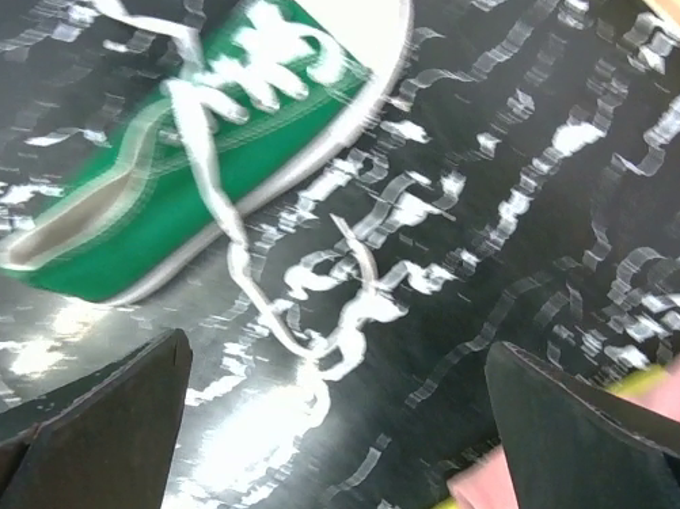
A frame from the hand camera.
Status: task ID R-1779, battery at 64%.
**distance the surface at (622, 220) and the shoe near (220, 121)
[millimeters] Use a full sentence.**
The 3D distance between the surface at (622, 220) and the shoe near (220, 121) comes to 240 millimeters.

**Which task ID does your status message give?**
R-1779

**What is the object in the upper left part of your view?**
A green canvas shoe

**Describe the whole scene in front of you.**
A green shoe with a white sole and white laces lies on a shiny black surface with a white streaky pattern, and one lace trails out across it. Two dark gripper fingers reach in from the bottom left and bottom right. Something pink with a yellow-green edge is partly visible in the lower right corner, and bright light reflects off the surface at the lower left.

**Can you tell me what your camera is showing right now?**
A green canvas shoe with a loose white lace lies on a dark, white-streaked surface, with two dark gripper fingers at the bottom of the view.

